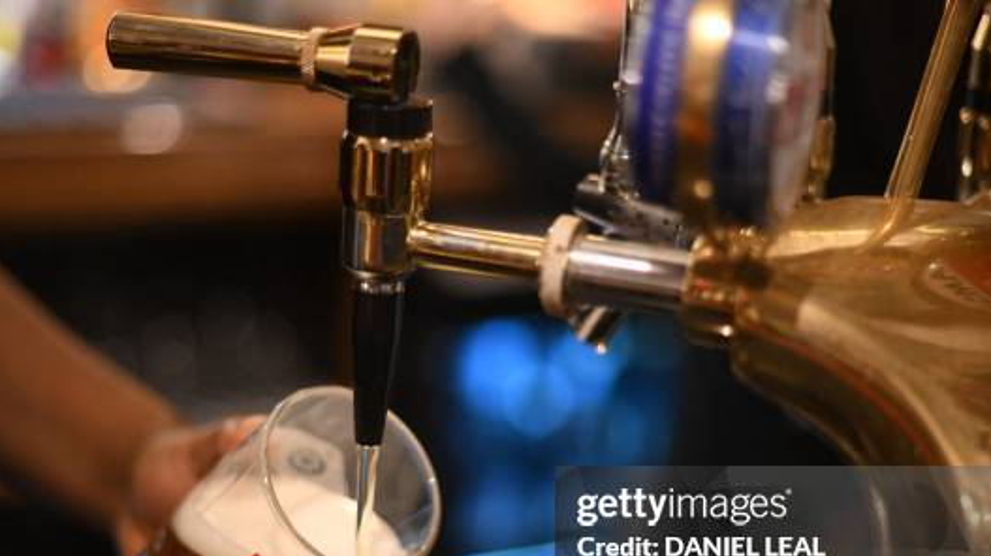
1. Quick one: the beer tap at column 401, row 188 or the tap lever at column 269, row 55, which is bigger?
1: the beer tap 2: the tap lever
1: the beer tap
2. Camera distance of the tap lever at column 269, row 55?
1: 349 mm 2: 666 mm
2: 666 mm
